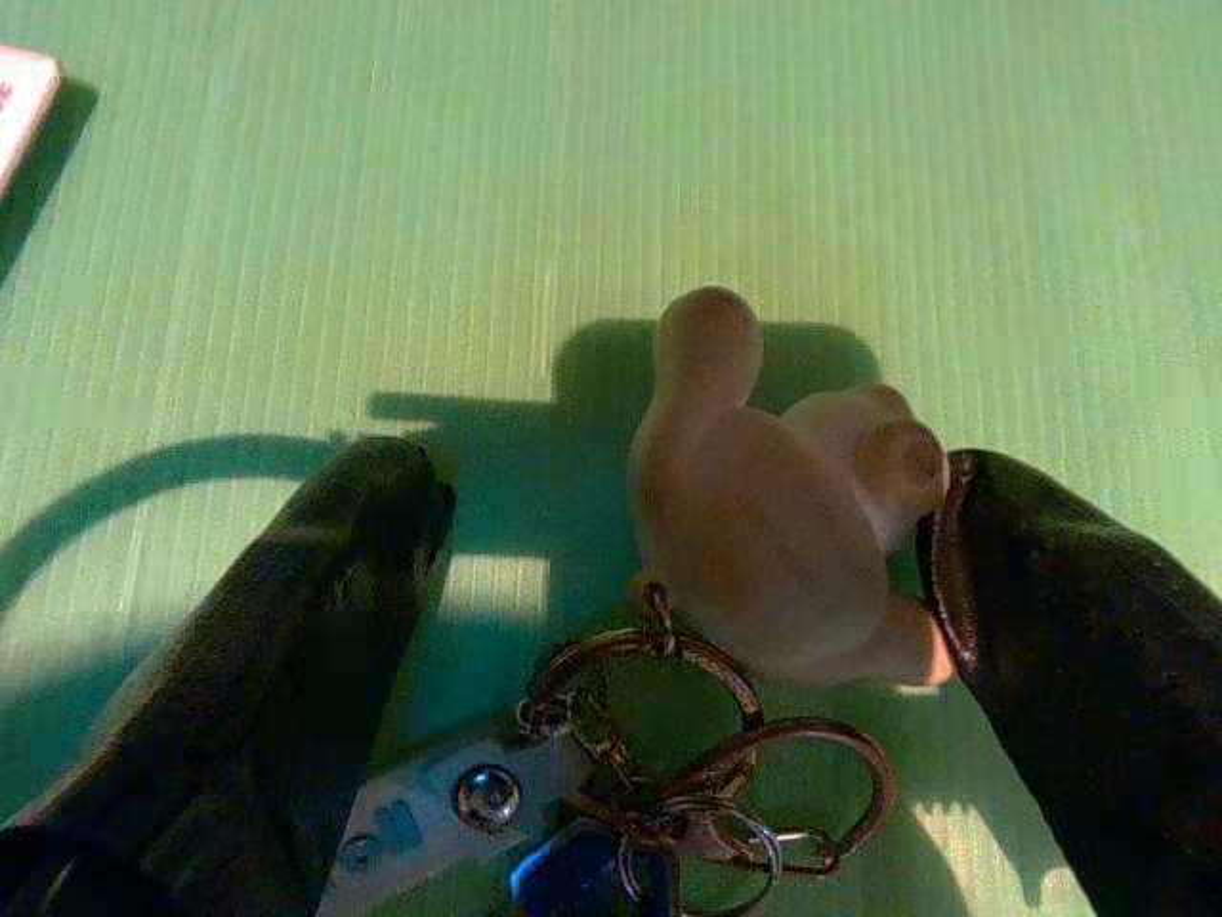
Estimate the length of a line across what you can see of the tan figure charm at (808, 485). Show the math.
True span ≈ 3.7 cm
Edges: (631, 491), (948, 482)
Span in pixels = √((948 - 631)² + (491 - 482)²) = 317 px
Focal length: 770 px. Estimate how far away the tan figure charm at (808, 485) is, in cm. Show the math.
Depth = focal length · true span / span in pixels = 770 · 3.7 / 317 = 9.0 cm
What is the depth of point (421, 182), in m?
0.12
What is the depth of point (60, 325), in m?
0.11
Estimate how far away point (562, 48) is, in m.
0.13
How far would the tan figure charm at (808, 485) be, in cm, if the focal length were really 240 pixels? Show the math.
Depth = focal length · true span / span in pixels = 240 · 3.7 / 317 = 2.8 cm
